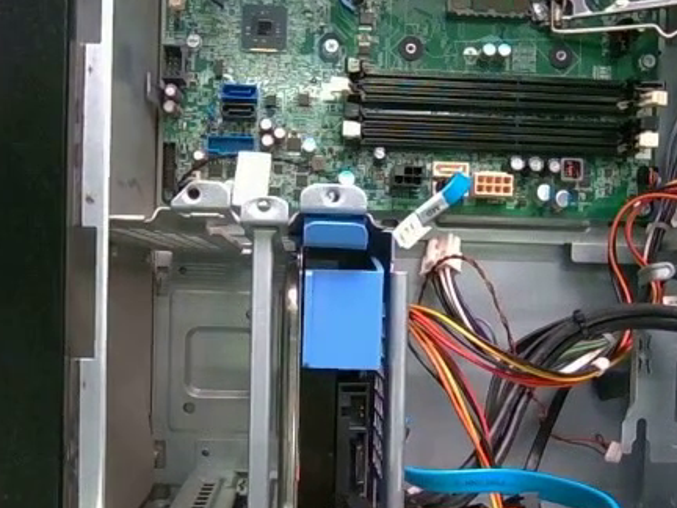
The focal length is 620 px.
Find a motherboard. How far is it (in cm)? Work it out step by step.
Position in the image: (373, 50)
Edge pixels: (163, 56), (657, 68)
Size in pixels = sqrt((657 - 163)^2 + (68 - 56)^2) = 494 px
Physical size: about 24.3 cm
Distance from the camera = focal length * physical size / size in pixels = 620 * 24.3 / 494 = 30.5 cm
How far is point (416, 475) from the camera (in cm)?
21.6
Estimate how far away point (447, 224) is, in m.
0.314
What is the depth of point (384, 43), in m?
0.302
